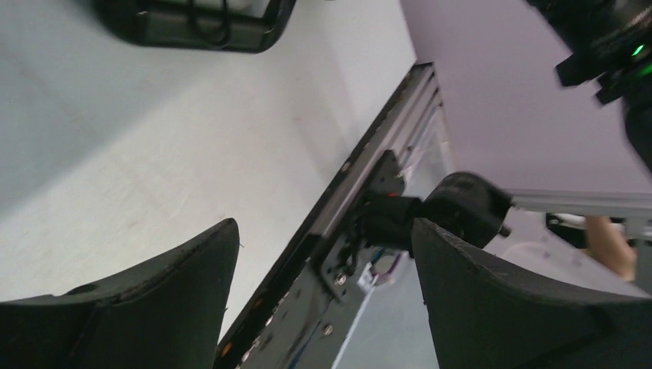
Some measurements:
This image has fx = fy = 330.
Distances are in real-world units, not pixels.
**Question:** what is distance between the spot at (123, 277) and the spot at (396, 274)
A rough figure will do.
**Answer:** approximately 17 inches

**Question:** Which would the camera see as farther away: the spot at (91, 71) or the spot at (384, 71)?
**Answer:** the spot at (384, 71)

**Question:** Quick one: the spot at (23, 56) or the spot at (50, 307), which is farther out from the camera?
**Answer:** the spot at (23, 56)

